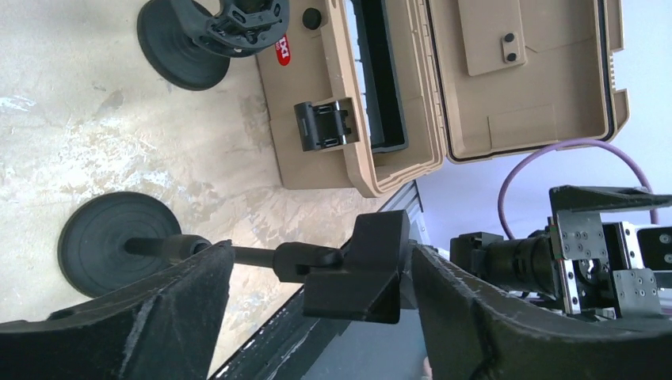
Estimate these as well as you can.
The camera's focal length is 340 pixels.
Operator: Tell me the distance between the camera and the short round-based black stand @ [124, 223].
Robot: Estimated at 334 millimeters.
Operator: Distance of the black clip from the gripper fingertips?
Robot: Around 255 millimeters to the black clip.
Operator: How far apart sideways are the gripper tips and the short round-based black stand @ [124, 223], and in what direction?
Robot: My estimate is 206 millimeters to the left.
